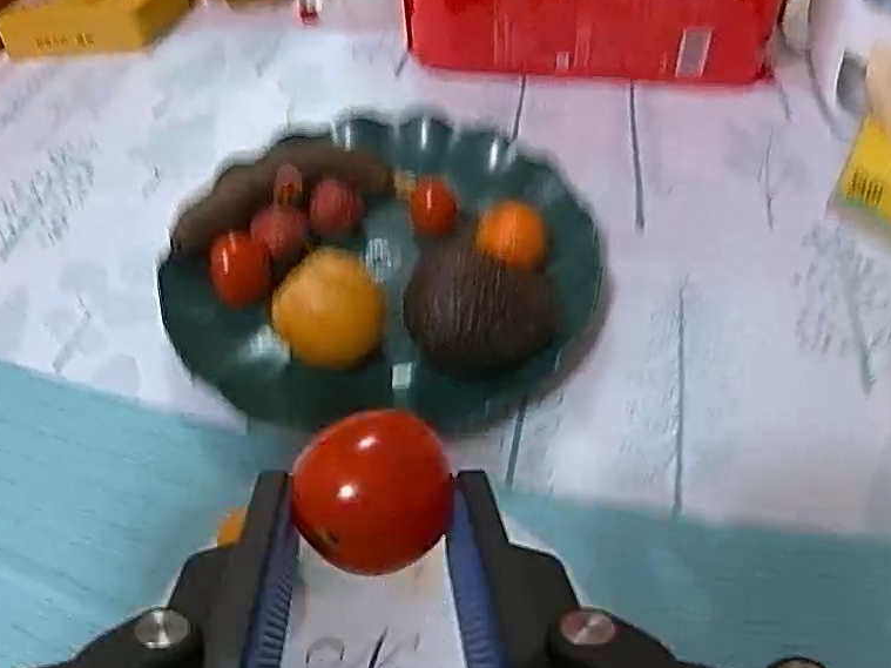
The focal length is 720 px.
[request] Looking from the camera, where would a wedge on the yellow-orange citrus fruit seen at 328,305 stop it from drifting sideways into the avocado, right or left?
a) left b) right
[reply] b)
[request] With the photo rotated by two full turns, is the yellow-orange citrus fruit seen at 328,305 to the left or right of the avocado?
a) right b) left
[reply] b)
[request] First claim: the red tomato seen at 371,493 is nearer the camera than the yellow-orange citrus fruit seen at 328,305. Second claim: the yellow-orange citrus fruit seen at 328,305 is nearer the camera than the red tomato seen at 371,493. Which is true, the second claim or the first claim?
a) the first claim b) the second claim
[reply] a)
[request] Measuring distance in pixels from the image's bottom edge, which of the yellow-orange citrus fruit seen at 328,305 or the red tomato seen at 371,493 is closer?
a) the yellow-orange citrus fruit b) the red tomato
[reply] b)
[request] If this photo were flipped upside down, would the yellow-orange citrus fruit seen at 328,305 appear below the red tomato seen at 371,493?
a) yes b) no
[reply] a)
